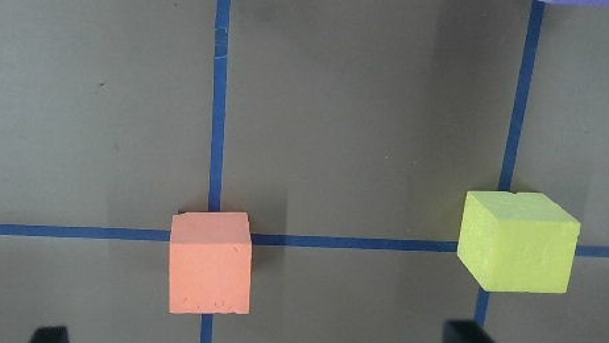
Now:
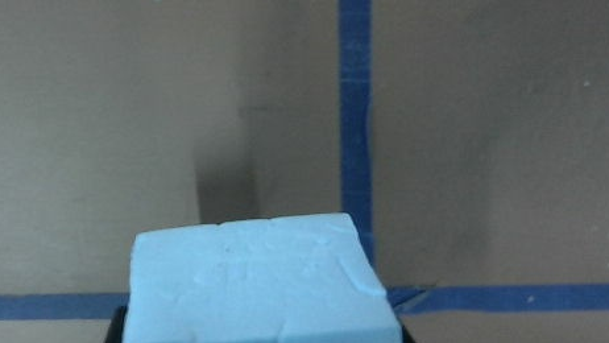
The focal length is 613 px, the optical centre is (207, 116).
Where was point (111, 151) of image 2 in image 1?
out of view
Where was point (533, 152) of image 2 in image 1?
out of view
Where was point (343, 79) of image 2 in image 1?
out of view
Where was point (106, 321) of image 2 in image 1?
out of view
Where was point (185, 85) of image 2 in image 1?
out of view
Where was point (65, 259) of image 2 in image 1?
out of view
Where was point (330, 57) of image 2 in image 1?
out of view
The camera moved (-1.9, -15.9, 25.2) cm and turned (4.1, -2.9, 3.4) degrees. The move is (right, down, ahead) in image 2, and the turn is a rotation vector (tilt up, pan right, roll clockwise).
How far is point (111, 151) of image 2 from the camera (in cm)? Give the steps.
Match in image 1: out of view, so can't triangulate
Estimated depth ≈ 20.1 cm
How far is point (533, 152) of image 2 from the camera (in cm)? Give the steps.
Match in image 1: out of view, so can't triangulate
Estimated depth ≈ 19.4 cm
